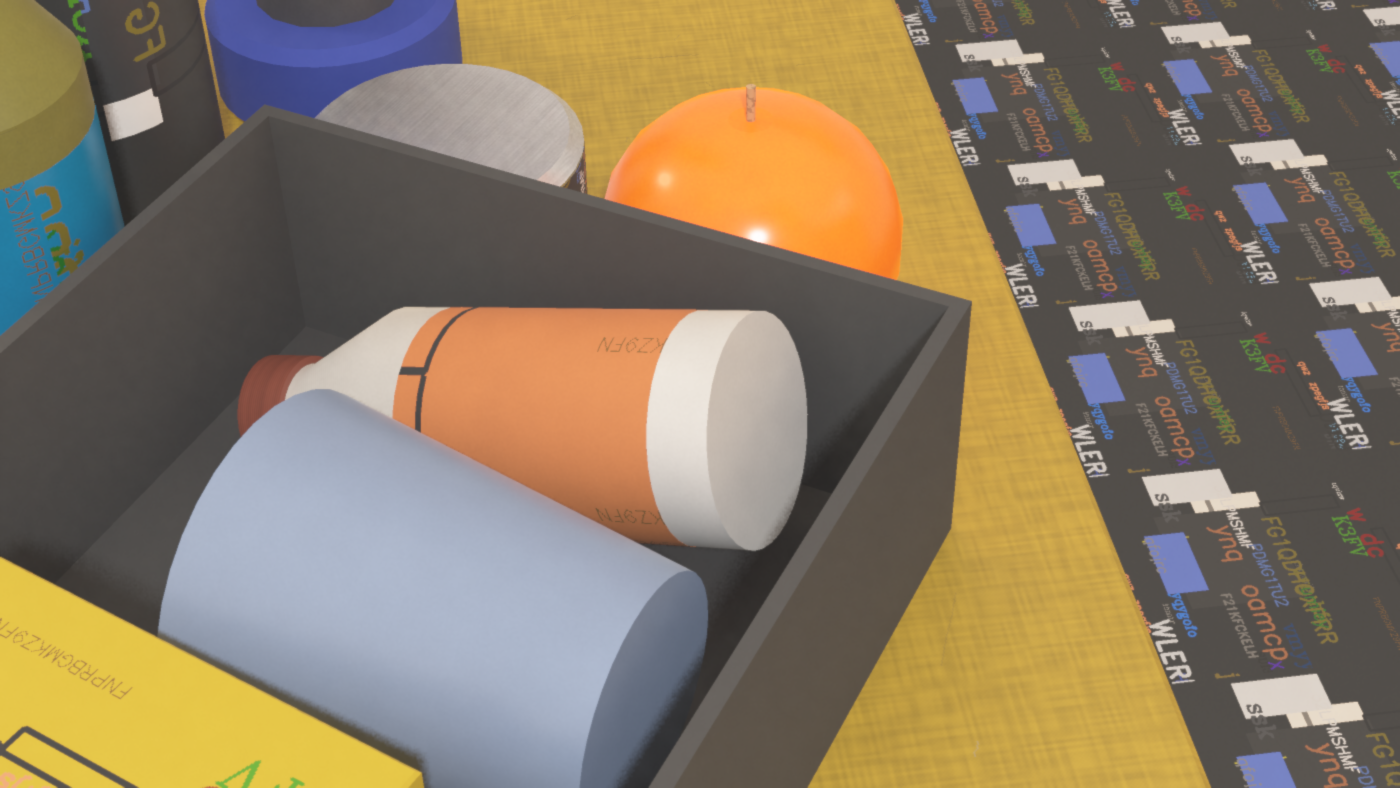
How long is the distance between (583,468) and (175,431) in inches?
5.40

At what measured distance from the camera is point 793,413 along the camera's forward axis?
50.6 centimetres

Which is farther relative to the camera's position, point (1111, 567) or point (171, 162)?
point (171, 162)

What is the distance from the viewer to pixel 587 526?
0.441 m

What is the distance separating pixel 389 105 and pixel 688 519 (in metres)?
0.214

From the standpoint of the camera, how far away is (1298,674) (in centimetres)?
174.1

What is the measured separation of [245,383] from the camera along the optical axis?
53.8 centimetres

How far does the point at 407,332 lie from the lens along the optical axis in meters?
0.510

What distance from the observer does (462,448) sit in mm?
492

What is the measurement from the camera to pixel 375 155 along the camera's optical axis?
546mm

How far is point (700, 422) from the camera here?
0.464 m

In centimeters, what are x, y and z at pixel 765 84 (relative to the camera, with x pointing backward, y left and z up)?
(-70.0, -2.2, 10.3)

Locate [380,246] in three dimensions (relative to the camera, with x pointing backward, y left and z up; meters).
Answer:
(-0.567, 0.086, 0.040)

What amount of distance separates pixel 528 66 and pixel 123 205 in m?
0.166

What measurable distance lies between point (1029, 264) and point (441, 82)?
158.1 centimetres

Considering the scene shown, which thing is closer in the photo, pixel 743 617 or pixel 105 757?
pixel 105 757

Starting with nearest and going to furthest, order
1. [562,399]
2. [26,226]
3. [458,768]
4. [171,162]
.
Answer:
[458,768] → [562,399] → [26,226] → [171,162]

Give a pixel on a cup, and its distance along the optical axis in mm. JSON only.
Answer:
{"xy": [434, 605], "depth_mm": 420}
